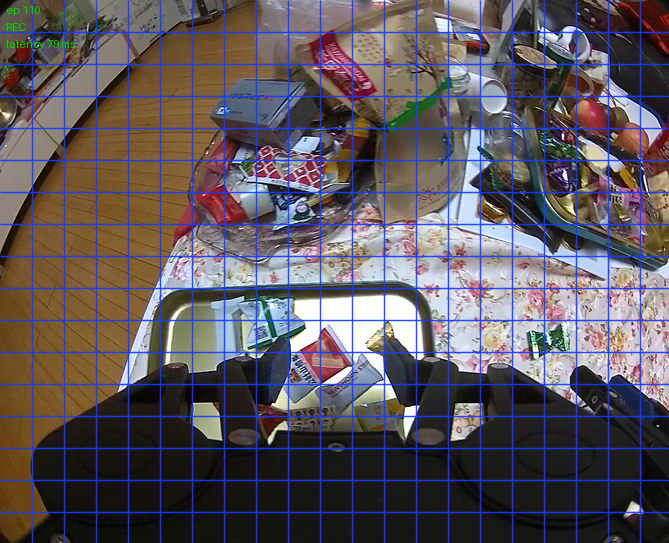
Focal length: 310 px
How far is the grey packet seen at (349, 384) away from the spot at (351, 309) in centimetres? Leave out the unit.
7.8
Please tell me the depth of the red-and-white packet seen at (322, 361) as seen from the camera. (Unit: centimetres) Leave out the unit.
29.9
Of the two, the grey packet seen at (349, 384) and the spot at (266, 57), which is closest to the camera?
grey packet seen at (349, 384)
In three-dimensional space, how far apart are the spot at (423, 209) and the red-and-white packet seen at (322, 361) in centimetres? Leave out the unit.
20.2
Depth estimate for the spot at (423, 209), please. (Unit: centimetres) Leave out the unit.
34.4
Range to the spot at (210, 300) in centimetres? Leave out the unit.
33.8
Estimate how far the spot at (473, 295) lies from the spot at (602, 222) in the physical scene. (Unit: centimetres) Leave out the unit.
18.4
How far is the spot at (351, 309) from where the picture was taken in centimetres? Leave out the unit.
32.4
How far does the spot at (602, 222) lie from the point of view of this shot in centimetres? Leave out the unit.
25.6
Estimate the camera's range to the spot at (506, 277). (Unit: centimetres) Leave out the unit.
32.3
